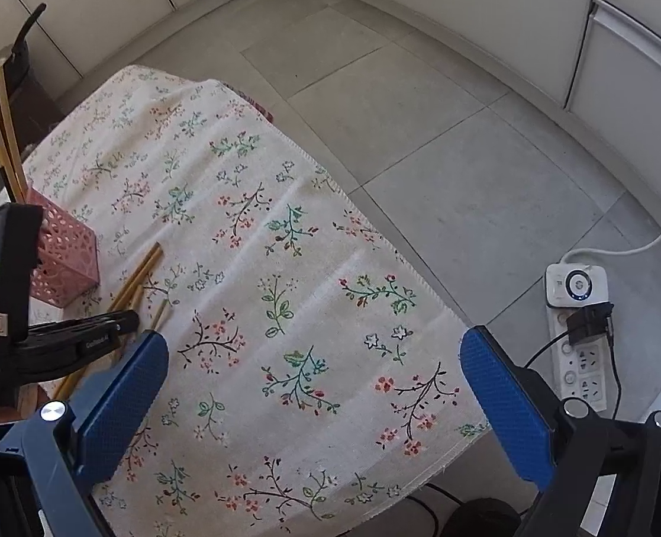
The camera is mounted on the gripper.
Query: Find out if the holder at pixel column 64, row 255 is farther than 25 inches from the camera
True or false?
Result: False.
Query: Find out if the stool at pixel column 37, row 113 is farther than 10 inches from the camera
True or false?
Result: True.
Query: Find out if the spot at pixel column 326, row 42 is farther than 70 inches from the camera
True or false?
Result: False.
Query: Find out if the power strip at pixel column 590, row 382 is farther than 25 inches from the camera
True or false?
Result: False.
Query: Find out if the spot at pixel column 479, row 118 is farther than 60 inches from the camera
True or false?
Result: False.
Query: Find out if the spot at pixel column 244, row 371 is farther than 22 inches from the camera
True or false?
Result: False.
Query: how far the stool at pixel column 37, row 113 from the holder at pixel column 64, row 255
Give it in inches. Digits only.
Result: 34.1
Query: depth of the spot at pixel column 189, row 59
Give it in inches. Digits only.
Result: 35.8
